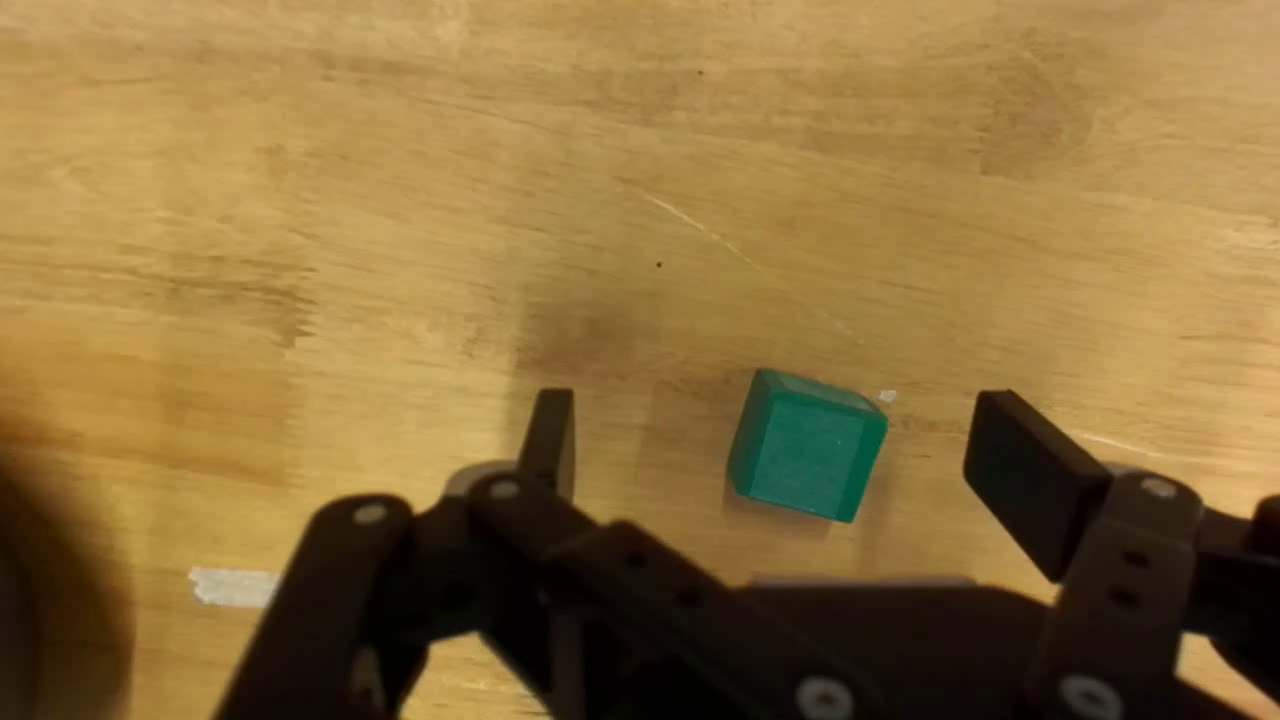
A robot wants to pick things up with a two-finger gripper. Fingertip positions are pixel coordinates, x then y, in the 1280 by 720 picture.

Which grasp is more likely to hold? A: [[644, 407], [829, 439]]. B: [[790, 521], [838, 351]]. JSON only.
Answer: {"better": "B", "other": "finger_hits_object"}

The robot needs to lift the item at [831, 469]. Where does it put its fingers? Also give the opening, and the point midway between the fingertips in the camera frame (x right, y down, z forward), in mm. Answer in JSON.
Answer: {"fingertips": [[706, 416], [888, 456]], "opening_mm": 56, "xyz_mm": [45, 22, 216]}

